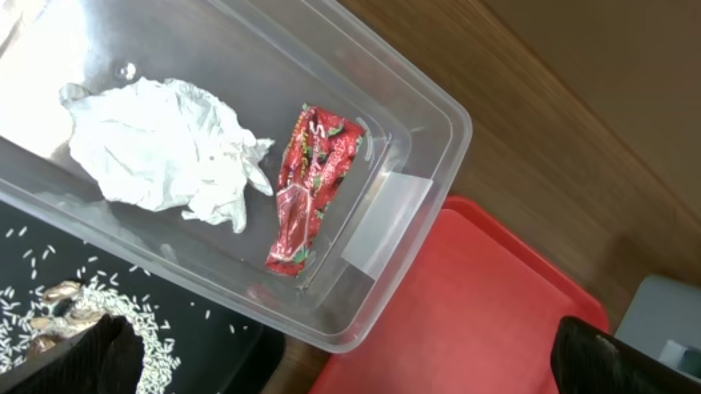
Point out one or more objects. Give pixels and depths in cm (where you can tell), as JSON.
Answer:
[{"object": "clear tub", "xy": [413, 99]}, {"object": "red-and-white wrapper", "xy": [307, 185], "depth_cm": 34.5}, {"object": "crumpled napkin", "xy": [167, 152], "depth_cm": 29.1}]

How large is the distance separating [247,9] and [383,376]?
0.340 meters

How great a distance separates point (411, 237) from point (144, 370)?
8.96 inches

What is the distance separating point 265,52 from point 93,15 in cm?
12.4

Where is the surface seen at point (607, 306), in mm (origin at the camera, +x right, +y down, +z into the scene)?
(299, 128, 509)

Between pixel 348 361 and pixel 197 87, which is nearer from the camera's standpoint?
pixel 197 87

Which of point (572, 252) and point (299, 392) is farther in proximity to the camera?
point (572, 252)

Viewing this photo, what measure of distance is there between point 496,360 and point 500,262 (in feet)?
0.335

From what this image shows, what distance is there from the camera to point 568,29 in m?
0.397

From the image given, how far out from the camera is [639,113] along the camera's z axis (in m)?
0.445

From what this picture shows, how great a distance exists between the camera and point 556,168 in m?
0.465

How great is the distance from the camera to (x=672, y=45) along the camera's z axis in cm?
35.8

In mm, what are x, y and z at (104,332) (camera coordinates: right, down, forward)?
(-48, 26, 84)

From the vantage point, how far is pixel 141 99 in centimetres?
29.1

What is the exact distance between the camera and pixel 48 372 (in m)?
0.069

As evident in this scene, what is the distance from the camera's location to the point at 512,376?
464mm

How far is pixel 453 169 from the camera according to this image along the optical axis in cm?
29.7

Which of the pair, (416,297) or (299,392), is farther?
(416,297)
